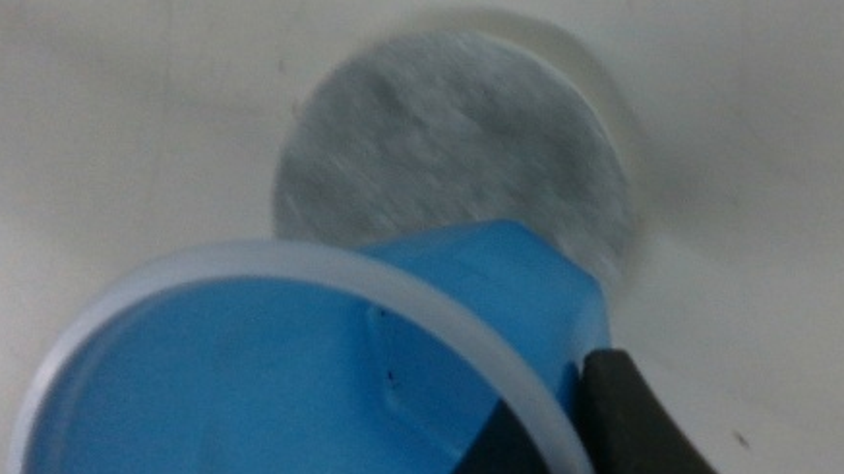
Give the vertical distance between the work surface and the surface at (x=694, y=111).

roughly 0.0 cm

